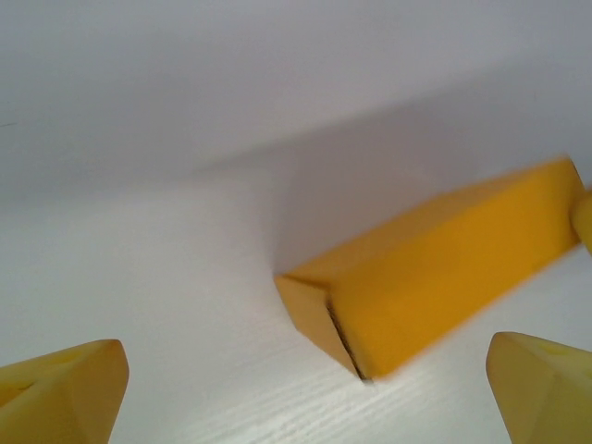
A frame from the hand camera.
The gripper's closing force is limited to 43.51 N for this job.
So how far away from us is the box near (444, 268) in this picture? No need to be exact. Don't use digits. six inches
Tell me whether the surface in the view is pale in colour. Yes, the surface is pale.
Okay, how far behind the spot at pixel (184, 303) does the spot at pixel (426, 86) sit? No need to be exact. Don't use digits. three inches
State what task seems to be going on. The gripper seems to be approaching an orange box-like object, possibly to pick it up.
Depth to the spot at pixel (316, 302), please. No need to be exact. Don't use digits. six inches
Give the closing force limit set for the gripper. 43.51 N
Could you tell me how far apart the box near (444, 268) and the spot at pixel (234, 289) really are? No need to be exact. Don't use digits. five inches
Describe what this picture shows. A blurry close-up shows an orange rectangular box-like object on a pale surface, with yellowish gripper fingers at the lower corners and part of another yellow object at the right edge.
